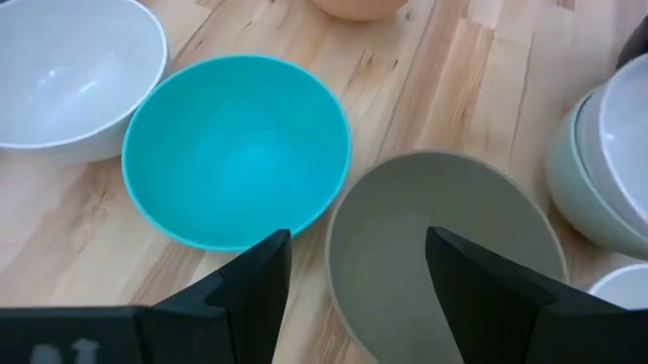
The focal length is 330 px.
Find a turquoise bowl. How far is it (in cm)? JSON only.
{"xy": [237, 151], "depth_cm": 28.2}
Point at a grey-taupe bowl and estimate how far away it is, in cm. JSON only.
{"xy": [430, 188], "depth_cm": 24.7}
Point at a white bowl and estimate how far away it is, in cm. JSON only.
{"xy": [84, 61], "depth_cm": 29.0}
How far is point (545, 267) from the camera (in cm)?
21.0
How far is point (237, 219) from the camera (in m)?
0.26
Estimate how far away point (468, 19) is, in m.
0.39
